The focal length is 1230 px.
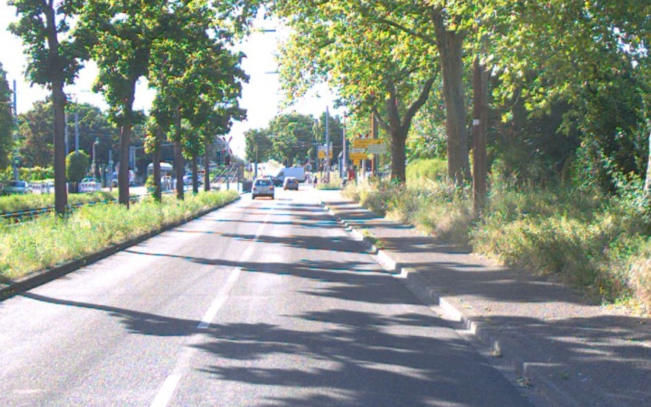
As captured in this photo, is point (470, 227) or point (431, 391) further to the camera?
point (470, 227)

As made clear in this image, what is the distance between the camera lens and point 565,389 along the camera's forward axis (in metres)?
8.61

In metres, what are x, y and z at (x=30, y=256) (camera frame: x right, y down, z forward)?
(-4.62, 0.79, 19.24)

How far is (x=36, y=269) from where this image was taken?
18409mm

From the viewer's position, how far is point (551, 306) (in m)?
13.7

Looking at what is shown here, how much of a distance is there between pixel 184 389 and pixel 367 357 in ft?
6.84

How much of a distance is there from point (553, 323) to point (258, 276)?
24.9ft

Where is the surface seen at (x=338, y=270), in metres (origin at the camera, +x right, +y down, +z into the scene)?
(0.22, 1.06, 20.39)

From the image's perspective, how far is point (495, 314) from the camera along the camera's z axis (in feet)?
42.7

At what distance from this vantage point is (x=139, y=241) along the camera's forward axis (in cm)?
2879

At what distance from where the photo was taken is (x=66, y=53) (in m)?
27.7

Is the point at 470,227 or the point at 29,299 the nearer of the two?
the point at 29,299

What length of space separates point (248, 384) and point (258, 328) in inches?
129

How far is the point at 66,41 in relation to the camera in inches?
1102

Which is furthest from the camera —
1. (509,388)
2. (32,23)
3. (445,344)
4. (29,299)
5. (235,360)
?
(32,23)

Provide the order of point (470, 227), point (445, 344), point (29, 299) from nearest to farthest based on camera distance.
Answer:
1. point (445, 344)
2. point (29, 299)
3. point (470, 227)

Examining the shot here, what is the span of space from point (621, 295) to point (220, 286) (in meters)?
6.03

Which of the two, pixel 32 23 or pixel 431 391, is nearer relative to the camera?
pixel 431 391

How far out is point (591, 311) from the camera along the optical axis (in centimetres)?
1297

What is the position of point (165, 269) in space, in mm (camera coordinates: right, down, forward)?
(-2614, 1035, 20186)

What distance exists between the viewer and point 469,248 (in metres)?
24.0

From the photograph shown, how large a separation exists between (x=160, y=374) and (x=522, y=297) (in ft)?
20.3

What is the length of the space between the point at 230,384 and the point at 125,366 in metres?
1.19
